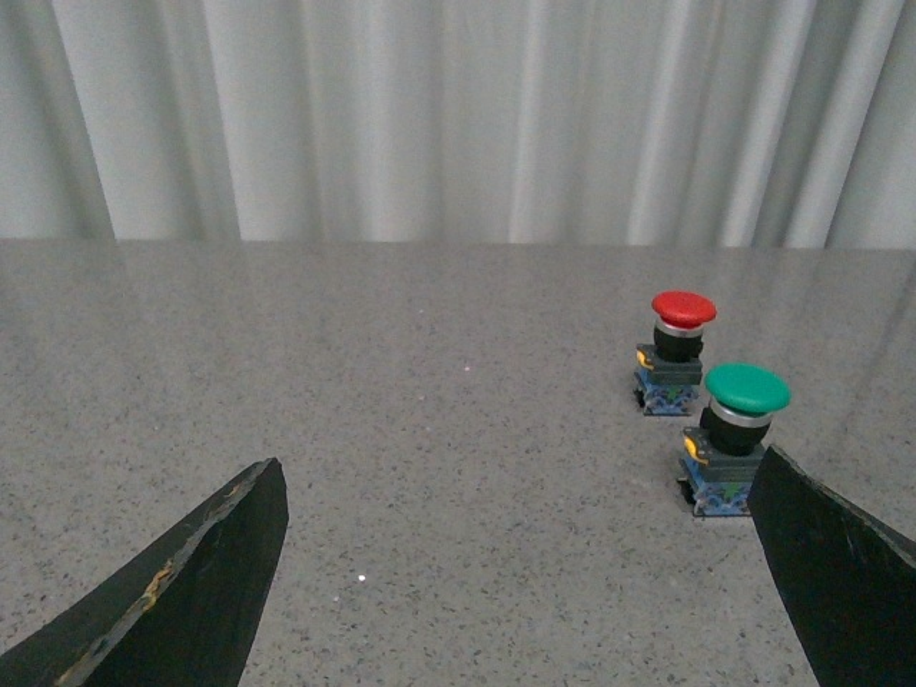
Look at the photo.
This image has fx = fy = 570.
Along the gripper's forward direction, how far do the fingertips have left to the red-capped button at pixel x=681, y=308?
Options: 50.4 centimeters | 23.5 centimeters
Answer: 23.5 centimeters
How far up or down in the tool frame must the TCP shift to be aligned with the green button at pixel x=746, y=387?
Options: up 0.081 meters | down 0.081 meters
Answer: down 0.081 meters
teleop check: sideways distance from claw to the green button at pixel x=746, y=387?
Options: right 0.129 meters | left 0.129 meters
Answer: right 0.129 meters
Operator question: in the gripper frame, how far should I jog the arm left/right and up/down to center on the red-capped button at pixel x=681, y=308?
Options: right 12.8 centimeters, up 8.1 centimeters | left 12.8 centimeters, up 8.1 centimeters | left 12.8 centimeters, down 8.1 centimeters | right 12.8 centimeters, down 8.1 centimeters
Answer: right 12.8 centimeters, down 8.1 centimeters
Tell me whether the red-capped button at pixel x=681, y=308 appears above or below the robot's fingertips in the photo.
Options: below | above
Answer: above
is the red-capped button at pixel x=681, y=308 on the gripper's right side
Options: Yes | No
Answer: Yes
